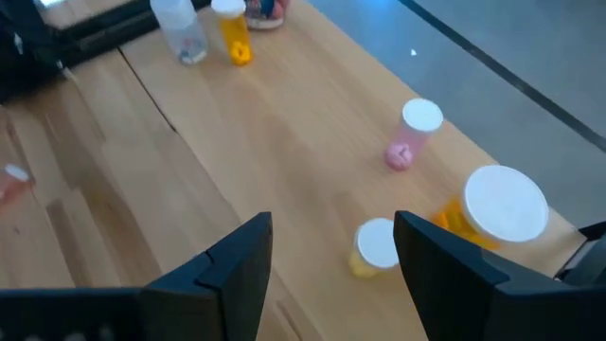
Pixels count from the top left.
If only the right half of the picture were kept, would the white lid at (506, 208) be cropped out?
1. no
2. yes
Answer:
1
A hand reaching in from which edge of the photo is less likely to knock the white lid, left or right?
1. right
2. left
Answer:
2
